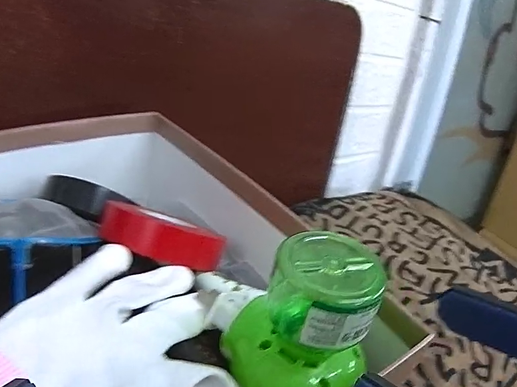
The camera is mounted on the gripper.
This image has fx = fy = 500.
<question>After swapping the green mosquito-repellent bottle at (294,350) with the red tape roll at (164,239), is the red tape roll at (164,239) on the left or right side of the green mosquito-repellent bottle at (294,350), as seen by the camera?</question>
<answer>right</answer>
<question>To move the view from the red tape roll at (164,239) over to the green mosquito-repellent bottle at (294,350), should the camera pan left or right?</question>
<answer>right</answer>
